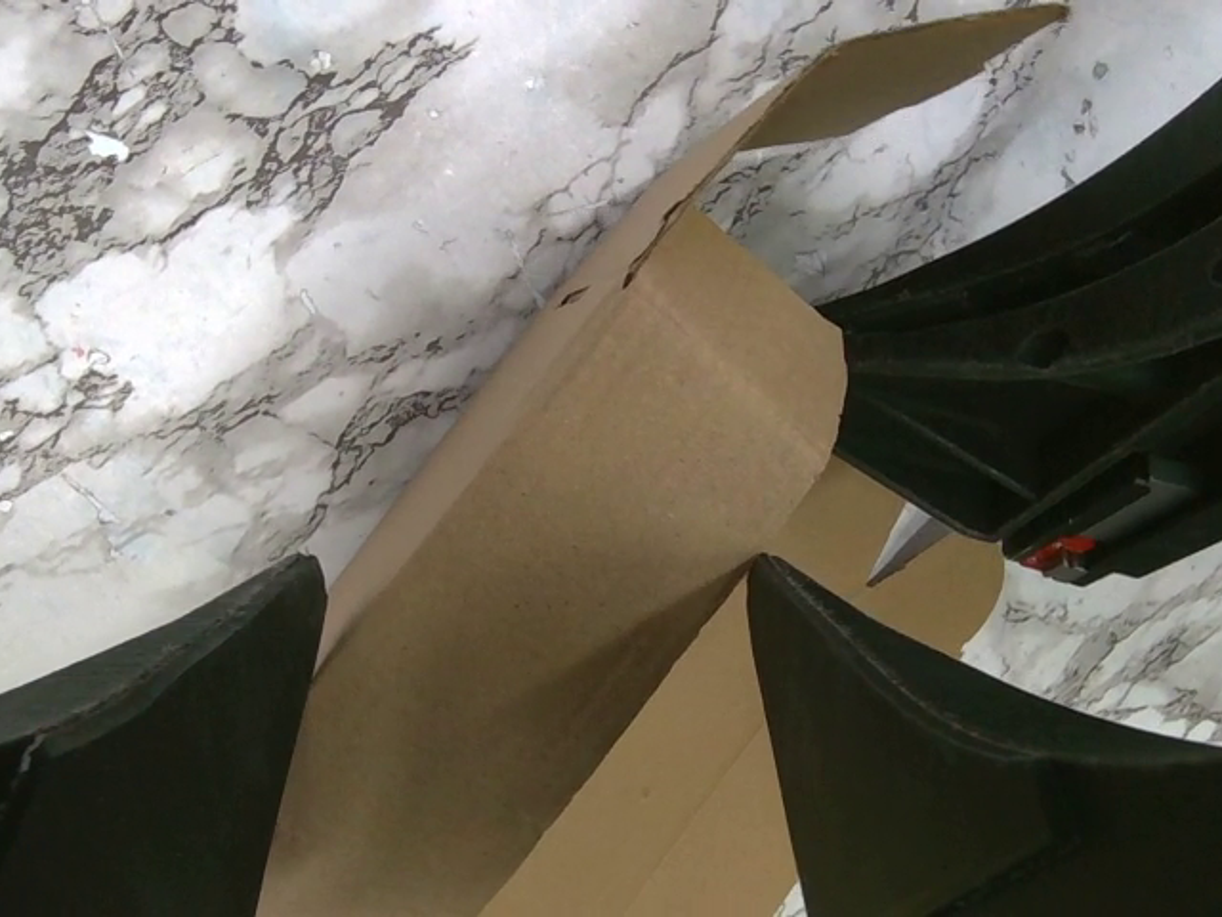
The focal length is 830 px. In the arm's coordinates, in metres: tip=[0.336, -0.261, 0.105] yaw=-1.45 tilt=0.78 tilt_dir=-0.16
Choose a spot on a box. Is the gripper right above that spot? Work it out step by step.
Box: pixel (629, 459)
Spot straight below the gripper: (532, 572)
Offset right in the image ≈ 0.015 m
Offset up in the image ≈ 0.021 m
Image right, in the arm's axes = (cos(yaw), sin(yaw)) = (cos(-1.45), sin(-1.45)) = (0.121, -0.993)
Image up, in the arm's axes = (-sin(yaw), cos(yaw)) = (0.993, 0.121)
Move = offset right × image right + offset up × image up = 0.015 × (0.121, -0.993) + 0.021 × (0.993, 0.121) = (0.023, -0.012) m
New position = tip + move = (0.336, -0.261) + (0.023, -0.012) = (0.359, -0.273) m
Distance to move = √(0.023² + (-0.012)²) = 0.026 m
Lined up (within 0.02 m)? 0.026 ≥ 0.02, so no
